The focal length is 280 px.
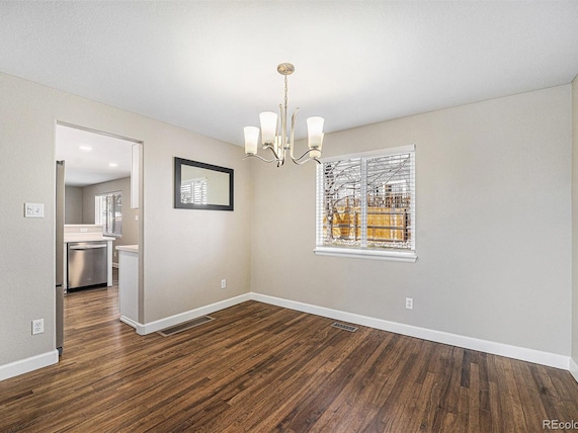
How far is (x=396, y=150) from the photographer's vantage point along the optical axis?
3272 millimetres

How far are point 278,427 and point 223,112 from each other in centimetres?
286

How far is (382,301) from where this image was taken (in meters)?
3.31

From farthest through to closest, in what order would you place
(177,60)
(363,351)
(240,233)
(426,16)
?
(240,233)
(363,351)
(177,60)
(426,16)

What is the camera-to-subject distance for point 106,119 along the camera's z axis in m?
2.82

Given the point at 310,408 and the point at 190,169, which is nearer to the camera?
the point at 310,408

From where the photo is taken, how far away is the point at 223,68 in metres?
2.17

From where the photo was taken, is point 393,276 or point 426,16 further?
point 393,276

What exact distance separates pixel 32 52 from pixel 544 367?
15.6ft

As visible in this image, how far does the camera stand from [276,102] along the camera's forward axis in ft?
9.14

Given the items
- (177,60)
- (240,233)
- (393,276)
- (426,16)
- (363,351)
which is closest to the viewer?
(426,16)

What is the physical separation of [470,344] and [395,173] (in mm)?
1940

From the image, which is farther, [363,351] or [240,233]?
[240,233]

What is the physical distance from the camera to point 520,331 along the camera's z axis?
259cm

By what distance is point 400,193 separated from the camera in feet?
10.8

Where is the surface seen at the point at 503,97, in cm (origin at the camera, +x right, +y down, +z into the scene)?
(203, -113, 267)

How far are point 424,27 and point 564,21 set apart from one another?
0.81 m

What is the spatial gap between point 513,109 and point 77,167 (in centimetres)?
757

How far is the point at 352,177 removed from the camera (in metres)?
3.64

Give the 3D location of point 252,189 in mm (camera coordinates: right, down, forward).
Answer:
(-597, -438, 4518)

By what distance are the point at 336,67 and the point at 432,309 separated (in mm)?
2581

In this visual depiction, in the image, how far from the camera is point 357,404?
196 centimetres

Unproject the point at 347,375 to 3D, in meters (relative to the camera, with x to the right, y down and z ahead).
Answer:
(0.48, 1.32, 2.31)
